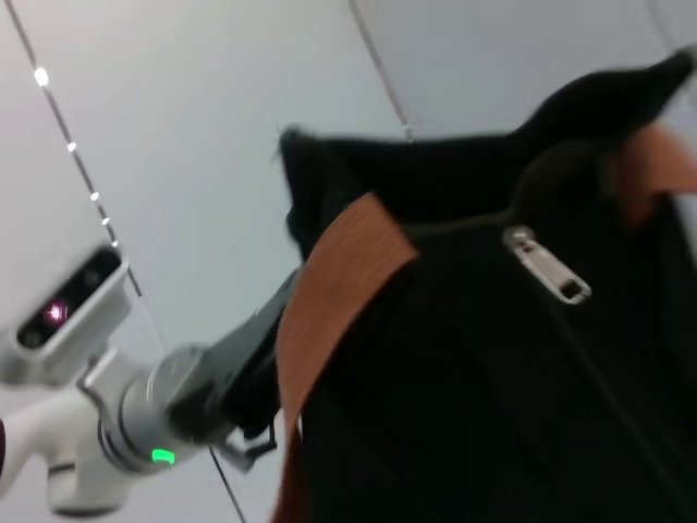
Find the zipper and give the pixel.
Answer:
[547,267]

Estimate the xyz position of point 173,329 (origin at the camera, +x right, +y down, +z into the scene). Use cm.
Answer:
(-20.6, 7.5, 74.8)

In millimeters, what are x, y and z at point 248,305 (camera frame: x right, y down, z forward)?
(-127, 51, 784)

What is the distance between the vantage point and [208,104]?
80.1cm

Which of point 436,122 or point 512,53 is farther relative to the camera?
point 436,122

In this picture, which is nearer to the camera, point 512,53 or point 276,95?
point 512,53

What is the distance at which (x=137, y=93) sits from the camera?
77.1 cm

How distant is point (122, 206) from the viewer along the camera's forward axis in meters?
0.746

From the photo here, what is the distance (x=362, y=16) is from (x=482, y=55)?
22.8 centimetres

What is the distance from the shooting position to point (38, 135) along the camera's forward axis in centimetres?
72.4

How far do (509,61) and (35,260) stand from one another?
544 mm

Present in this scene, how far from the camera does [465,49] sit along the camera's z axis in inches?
29.46

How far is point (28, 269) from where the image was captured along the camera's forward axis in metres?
0.701

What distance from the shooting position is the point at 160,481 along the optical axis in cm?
72.2

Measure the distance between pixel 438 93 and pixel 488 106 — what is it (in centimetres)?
8.6

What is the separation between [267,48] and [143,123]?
188mm

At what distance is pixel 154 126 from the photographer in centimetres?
77.2
